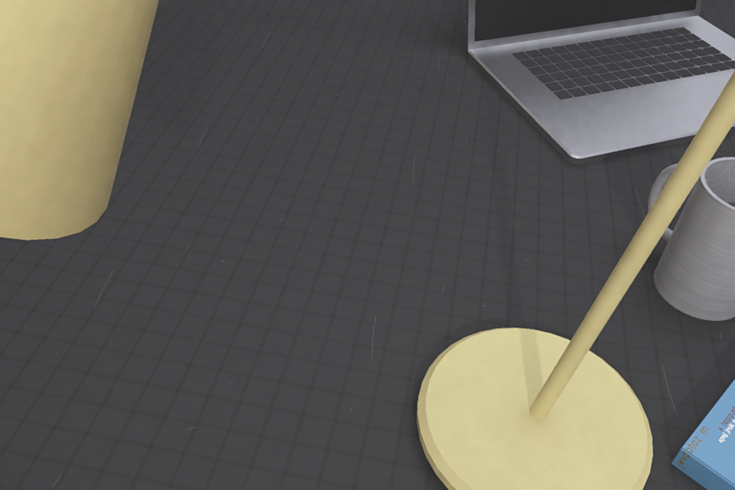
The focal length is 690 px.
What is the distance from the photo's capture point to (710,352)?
0.54 meters

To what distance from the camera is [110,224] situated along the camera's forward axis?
0.62 metres

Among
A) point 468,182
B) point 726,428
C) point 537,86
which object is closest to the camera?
point 726,428

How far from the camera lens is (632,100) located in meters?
0.79

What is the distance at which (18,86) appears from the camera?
0.16 m

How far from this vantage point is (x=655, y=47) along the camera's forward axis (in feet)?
2.91

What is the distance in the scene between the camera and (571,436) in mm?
458

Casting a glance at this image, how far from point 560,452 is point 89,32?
388 mm

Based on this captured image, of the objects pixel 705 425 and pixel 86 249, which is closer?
pixel 705 425

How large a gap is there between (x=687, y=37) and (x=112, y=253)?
763mm

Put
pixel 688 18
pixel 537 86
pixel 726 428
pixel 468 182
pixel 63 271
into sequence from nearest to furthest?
1. pixel 726 428
2. pixel 63 271
3. pixel 468 182
4. pixel 537 86
5. pixel 688 18

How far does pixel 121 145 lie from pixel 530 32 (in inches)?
30.17

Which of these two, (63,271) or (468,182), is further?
(468,182)

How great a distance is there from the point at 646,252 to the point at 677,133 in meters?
0.43

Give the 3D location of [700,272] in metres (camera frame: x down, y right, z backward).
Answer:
(0.021, 0.259, -0.538)

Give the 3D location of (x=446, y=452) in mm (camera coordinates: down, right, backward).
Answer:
(133, 51, -445)

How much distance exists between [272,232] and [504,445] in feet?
0.92

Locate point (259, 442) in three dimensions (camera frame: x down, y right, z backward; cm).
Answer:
(13.3, -7.3, -46.4)

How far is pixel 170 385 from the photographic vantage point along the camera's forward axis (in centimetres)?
49.5

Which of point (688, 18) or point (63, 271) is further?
point (688, 18)

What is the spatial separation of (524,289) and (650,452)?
0.17 m

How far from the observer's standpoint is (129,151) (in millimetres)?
695

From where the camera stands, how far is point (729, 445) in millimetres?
456
